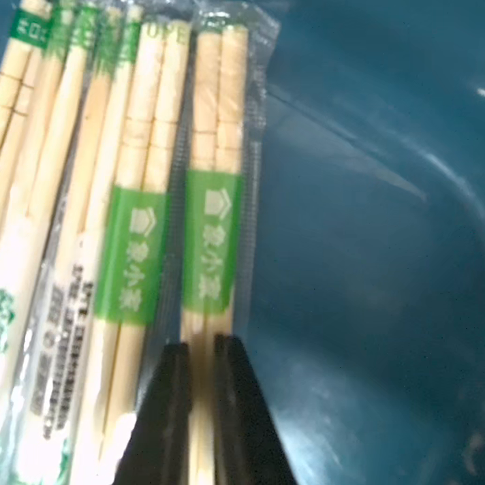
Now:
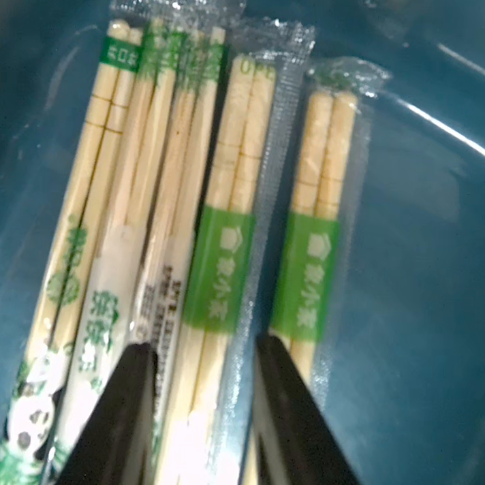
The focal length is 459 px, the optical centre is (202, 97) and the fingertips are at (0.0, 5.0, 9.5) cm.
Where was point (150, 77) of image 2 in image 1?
[58, 55]
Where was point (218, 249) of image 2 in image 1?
[128, 232]
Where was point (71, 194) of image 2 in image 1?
out of view
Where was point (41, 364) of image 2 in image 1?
out of view
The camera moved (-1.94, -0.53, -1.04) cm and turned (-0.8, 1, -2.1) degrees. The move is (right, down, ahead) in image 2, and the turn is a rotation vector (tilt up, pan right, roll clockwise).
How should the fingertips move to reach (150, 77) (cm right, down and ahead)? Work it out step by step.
Same point in image 1: (58, 55)
Lens distortion: small
With the camera's turn undone = (58, 55) rotated by (0.8, -1, 2.1) degrees = (51, 43)
Parallax in x = 51 - 150 = -99 px
Pixels from centre = 51 - 202 = -151 px
Depth = (focal length × move right - pixels from centre × move ahead) / parallax = (459 × (-1.94) - (-151) × (-1.04)) / (-99) = (-890.46 - 157.04) / (-99) = -1047.5 / (-99) = 10.6 cm
Right of the camera = (x - centre x) × depth / focal length = (150 - 202) × 10.6 / 459 = -1.2 cm
Down from the camera = (y - centre y) × depth / focal length = (77 - 97) × 10.6 / 459 = -0.5 cm
Offset = (right, down, depth) - fingertips = (-1.2, -0.5, 10.6) - (0.0, 5.0, 9.5) = (-1.2, -5.5, 1.1) cm
If I closed now, would that point be between the fingertips? no
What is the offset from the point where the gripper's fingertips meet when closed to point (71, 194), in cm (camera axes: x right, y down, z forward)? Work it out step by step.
Same point in image 1: out of view, so can't triangulate
Depth ≈ 10.9 cm
Right of the camera ≈ -3.1 cm
Down from the camera ≈ 2.1 cm
Offset = (right, down, depth) - fingertips = (-3.1, 2.1, 10.9) - (0.0, 5.0, 9.5) = (-3.1, -2.9, 1.4) cm
If I closed now, would that point be between the fingertips? no
